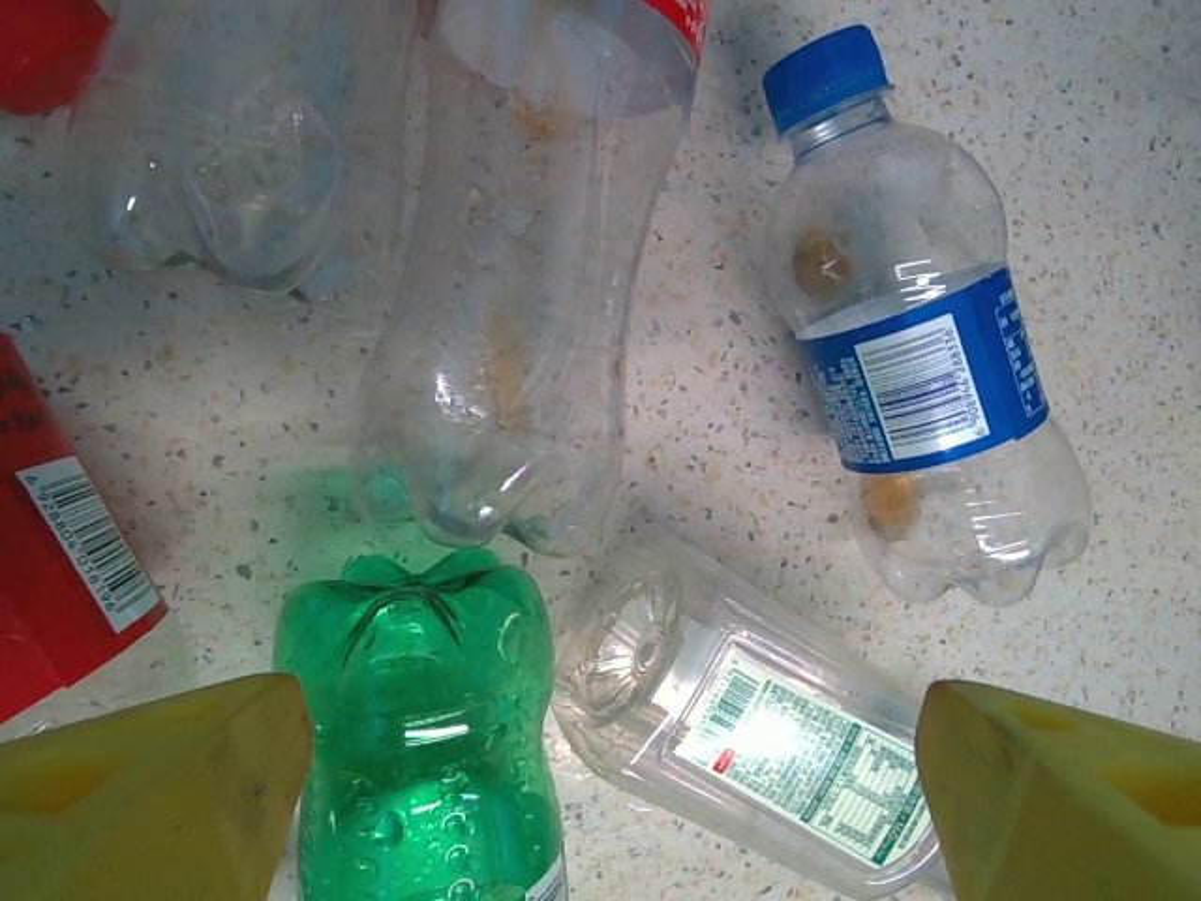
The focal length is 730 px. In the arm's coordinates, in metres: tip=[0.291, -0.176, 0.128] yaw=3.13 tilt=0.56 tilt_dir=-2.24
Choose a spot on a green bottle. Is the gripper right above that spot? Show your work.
Green bottle: pixel (423, 671)
Spot straight below the gripper: (498, 598)
Gap right in the picture ≈ -0.017 m
Gap up in the picture ≈ -0.012 m
Picture right, in the arm's axes = (cos(yaw), sin(yaw)) = (cos(3.13), sin(3.13)) = (-1.000, 0.012)
Picture up, in the arm's axes = (-sin(yaw), cos(yaw)) = (-0.012, -1.000)
Move = gap right × picture right + gap up × picture up = -0.017 × (-1.000, 0.012) + (-0.012) × (-0.012, -1.000) = (0.017, 0.012) m
Target = tip + move = (0.291, -0.176) + (0.017, 0.012) = (0.308, -0.164) m
Length of the move = √(0.017² + 0.012²) = 0.021 m
Lined up (within 0.02 m)? 0.021 ≥ 0.02, so no
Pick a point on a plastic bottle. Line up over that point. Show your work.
Plastic bottle: pixel (890, 282)
Spot straight below the gripper: (498, 598)
Gap right in the picture ≈ 0.099 m
Gap up in the picture ≈ 0.073 m
Picture right, in the arm's axes = (cos(yaw), sin(yaw)) = (cos(3.13), sin(3.13)) = (-1.000, 0.012)
Picture up, in the arm's axes = (-sin(yaw), cos(yaw)) = (-0.012, -1.000)
Move = gap right × picture right + gap up × picture up = 0.099 × (-1.000, 0.012) + 0.073 × (-0.012, -1.000) = (-0.100, -0.072) m
Target = tip + move = (0.291, -0.176) + (-0.100, -0.072) = (0.191, -0.248) m
Length of the move = √((-0.100)² + (-0.072)²) = 0.123 m
Lined up before the move (within 0.02 m)? 0.123 ≥ 0.02, so no
